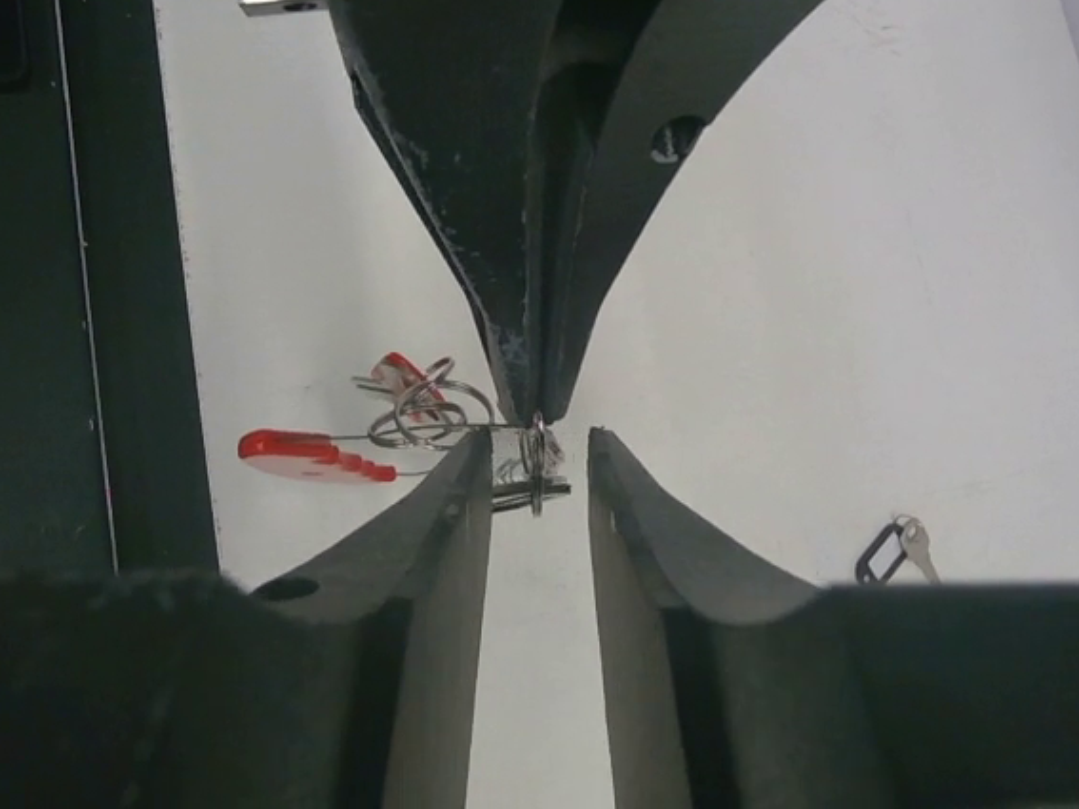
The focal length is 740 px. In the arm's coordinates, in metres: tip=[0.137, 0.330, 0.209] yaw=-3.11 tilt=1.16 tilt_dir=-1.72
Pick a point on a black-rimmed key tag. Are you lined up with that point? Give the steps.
Black-rimmed key tag: at (882, 556)
Spot straight below the gripper: (369, 500)
Gap right in the image: about 0.296 m
Gap up in the image: about -0.025 m
Image right, in the arm's axes = (cos(yaw), sin(yaw)) = (cos(-3.11), sin(-3.11)) = (-1.000, -0.032)
Image up, in the arm's axes = (-sin(yaw), cos(yaw)) = (0.032, -1.000)
Move = gap right * image right + gap up * image up = 0.296 * (-1.000, -0.032) + (-0.025) * (0.032, -1.000) = (-0.297, 0.016) m
Target = tip + move = (0.137, 0.330) + (-0.297, 0.016) = (-0.160, 0.346) m
Length of the move = sqrt((-0.297)^2 + 0.016^2) = 0.297 m
Lined up (within 0.02 m)? 0.297 >= 0.02, so no
